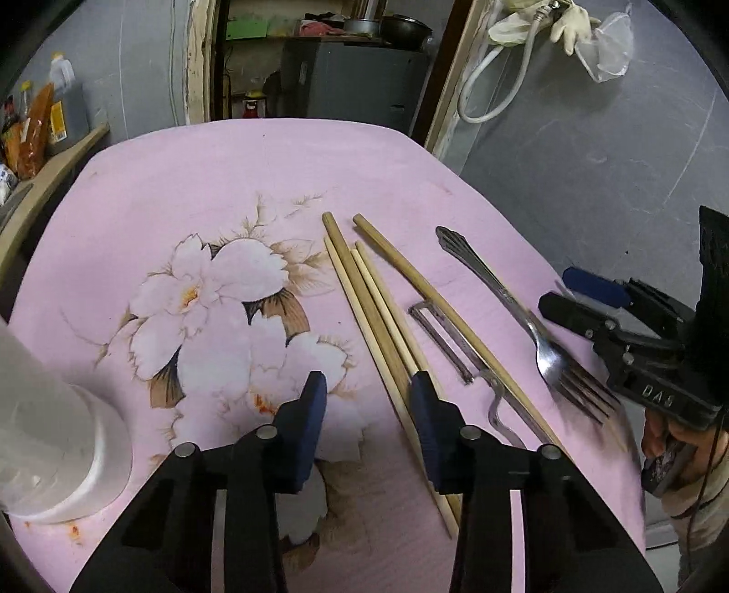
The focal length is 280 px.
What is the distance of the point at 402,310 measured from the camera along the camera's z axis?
0.16 meters

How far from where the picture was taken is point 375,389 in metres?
0.13

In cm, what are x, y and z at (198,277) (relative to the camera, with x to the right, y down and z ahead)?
(-9.6, -1.8, 13.9)

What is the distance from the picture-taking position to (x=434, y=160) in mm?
307

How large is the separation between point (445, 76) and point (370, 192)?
2.486 feet

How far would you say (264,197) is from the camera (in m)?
0.19

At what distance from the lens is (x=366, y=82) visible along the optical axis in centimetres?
81.3

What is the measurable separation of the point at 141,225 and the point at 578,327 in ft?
0.98

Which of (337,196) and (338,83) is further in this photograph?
(338,83)

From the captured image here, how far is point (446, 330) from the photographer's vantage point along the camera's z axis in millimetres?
153

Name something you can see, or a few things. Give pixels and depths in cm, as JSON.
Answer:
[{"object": "fork", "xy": [542, 338], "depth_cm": 15.4}, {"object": "pink cloth", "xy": [228, 164], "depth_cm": 20.7}, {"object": "chopsticks", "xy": [365, 292], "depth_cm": 15.9}]

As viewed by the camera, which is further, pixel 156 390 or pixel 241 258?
pixel 241 258

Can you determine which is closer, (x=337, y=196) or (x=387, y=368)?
(x=387, y=368)

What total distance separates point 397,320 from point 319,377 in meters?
0.06

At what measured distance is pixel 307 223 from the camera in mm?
185

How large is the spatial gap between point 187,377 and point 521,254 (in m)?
0.25

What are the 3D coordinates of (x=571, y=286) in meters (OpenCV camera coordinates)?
(0.160, -0.017, 0.175)

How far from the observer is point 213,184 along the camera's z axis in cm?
18.8
